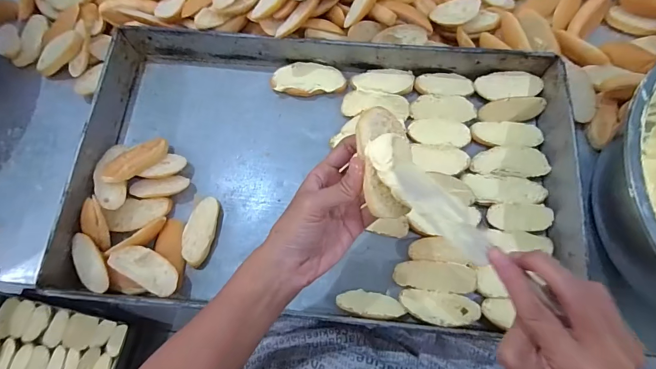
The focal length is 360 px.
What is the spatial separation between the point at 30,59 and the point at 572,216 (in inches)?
31.75

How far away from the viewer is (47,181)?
50.9cm

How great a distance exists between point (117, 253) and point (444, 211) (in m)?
0.383

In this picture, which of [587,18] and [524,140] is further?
[587,18]

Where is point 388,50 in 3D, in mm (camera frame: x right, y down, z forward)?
(84, -186, 503)

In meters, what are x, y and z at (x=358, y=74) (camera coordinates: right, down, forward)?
(0.045, -0.162, 0.537)

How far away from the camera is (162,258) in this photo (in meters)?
0.447

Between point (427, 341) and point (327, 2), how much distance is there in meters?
0.490

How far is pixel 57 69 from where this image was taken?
0.552 m

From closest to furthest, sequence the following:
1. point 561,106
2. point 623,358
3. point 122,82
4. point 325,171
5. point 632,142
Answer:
point 623,358 < point 325,171 < point 632,142 < point 561,106 < point 122,82

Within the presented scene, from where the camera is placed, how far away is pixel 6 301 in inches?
34.58

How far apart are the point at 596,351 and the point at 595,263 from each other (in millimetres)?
299

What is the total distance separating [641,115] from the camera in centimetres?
37.0

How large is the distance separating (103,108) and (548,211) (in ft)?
1.971

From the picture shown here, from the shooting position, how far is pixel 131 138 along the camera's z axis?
53.0cm

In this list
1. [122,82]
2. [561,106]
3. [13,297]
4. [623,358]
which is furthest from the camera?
[13,297]

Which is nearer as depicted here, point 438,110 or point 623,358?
point 623,358

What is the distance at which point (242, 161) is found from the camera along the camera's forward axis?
0.520 metres

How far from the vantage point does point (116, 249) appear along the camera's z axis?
438mm

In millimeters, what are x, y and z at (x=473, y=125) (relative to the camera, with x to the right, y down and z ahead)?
(205, -83, 510)

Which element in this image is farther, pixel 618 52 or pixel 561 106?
pixel 618 52

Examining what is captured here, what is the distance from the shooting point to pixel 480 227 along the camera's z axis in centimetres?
47.5

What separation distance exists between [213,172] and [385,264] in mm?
268
